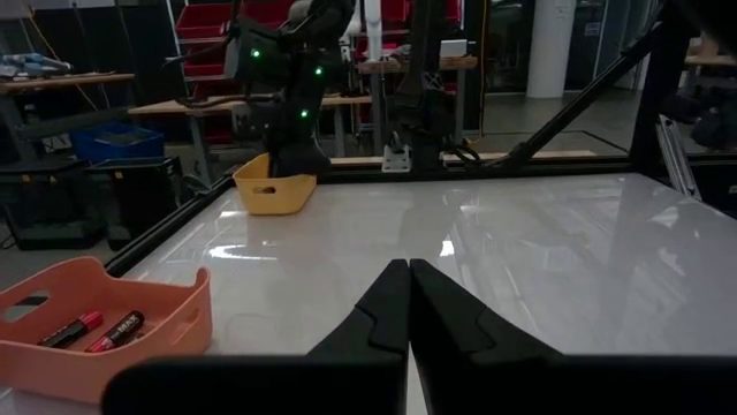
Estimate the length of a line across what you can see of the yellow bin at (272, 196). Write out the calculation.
Real span ≈ 11.6 cm
Opposite edges: (235, 173), (304, 205)
Span in pixels = √((304 - 235)² + (205 - 173)²) = 76 px
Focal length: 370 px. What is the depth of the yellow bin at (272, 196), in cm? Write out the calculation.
Distance = focal length · real span / span in pixels = 370 · 11.6 / 76 = 56.5 cm
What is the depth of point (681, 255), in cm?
39.4
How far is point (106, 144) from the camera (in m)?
2.866
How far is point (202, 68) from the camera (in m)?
3.499
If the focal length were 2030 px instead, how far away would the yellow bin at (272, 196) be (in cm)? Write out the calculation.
Distance = focal length · real span / span in pixels = 2030 · 11.6 / 76 = 309.8 cm
